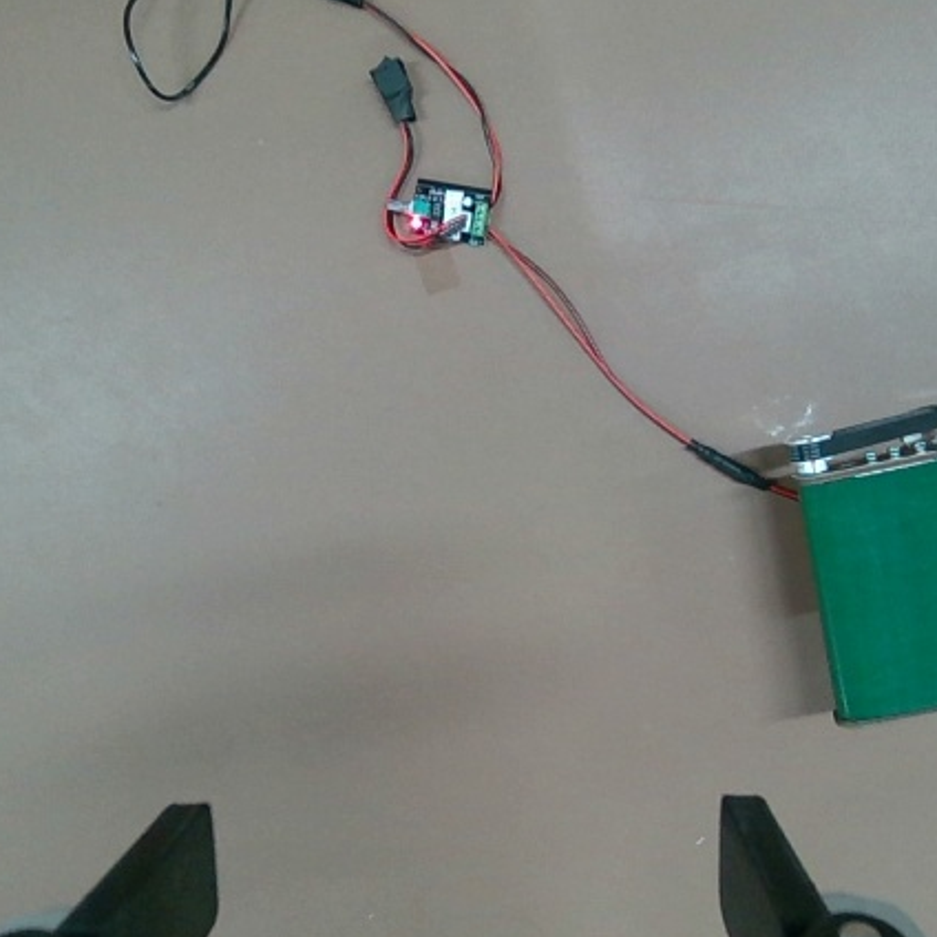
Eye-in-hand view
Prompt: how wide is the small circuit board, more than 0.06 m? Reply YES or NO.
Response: NO

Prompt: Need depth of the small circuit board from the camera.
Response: 0.543 m

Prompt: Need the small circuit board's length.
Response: 0.049 m

